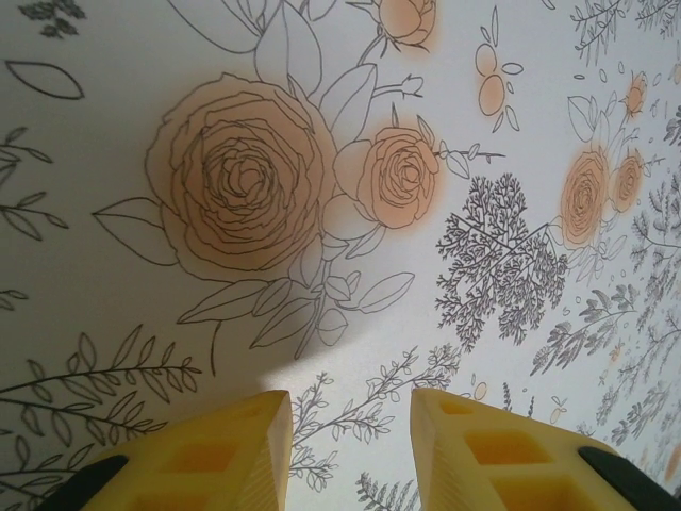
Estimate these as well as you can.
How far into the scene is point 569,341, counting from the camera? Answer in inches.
7.5 inches.

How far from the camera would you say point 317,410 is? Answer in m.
0.106 metres.

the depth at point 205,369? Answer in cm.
8.6 centimetres.

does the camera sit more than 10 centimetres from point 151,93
No.

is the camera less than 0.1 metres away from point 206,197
Yes.

